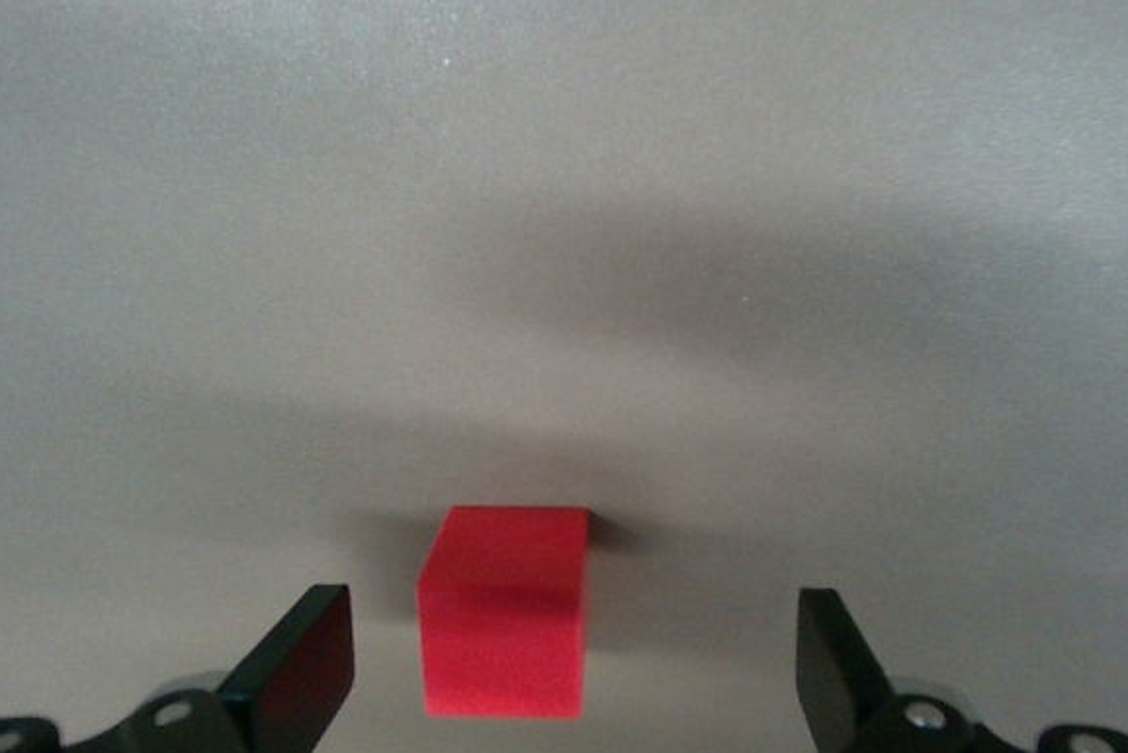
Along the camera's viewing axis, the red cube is 15.9 cm out.
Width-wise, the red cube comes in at 3.5 cm.
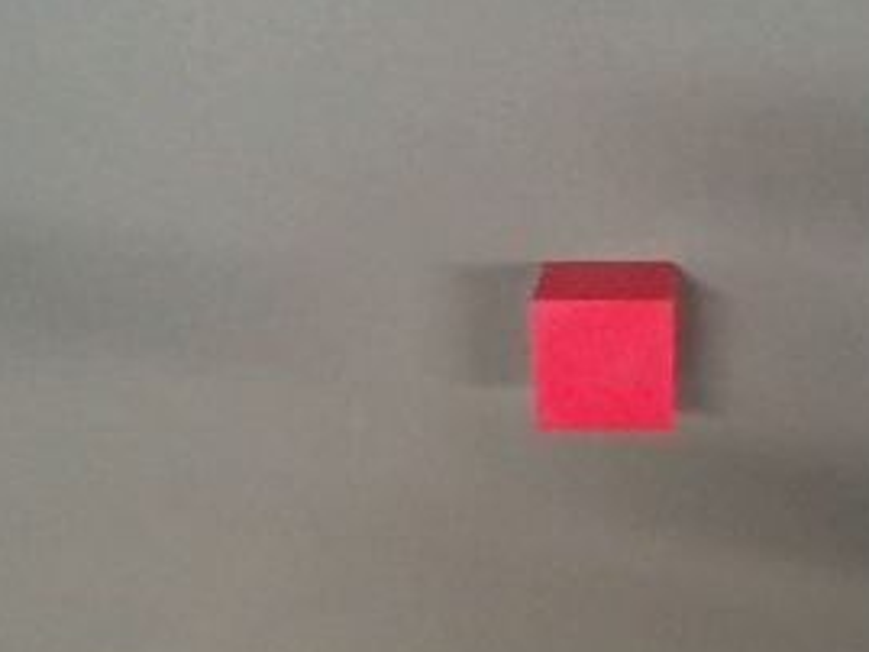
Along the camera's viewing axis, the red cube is 30.4 cm out.
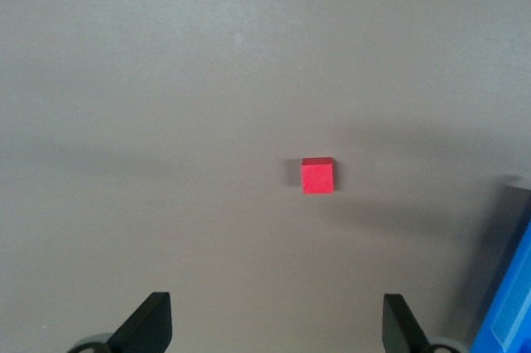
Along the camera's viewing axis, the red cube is 40.7 cm out.
